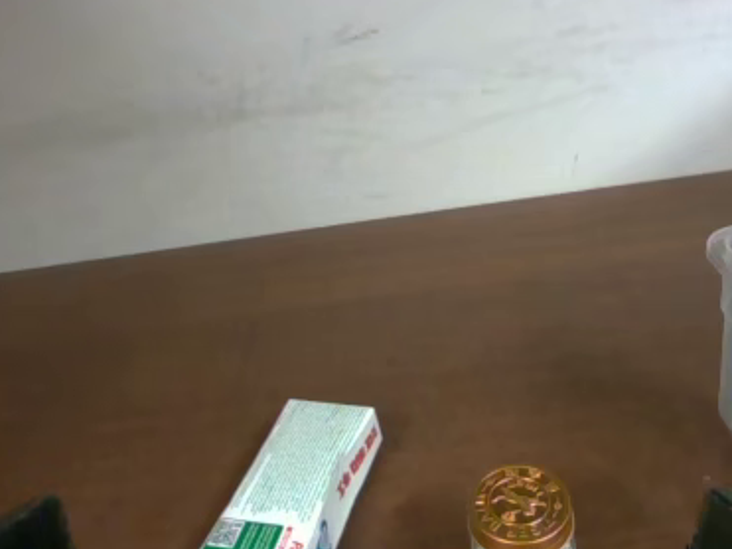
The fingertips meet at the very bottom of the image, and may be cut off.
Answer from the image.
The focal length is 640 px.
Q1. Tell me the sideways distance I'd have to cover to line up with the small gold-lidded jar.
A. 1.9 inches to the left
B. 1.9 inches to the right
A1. B. 1.9 inches to the right

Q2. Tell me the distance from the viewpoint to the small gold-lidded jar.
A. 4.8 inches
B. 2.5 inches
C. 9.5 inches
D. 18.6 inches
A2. C. 9.5 inches

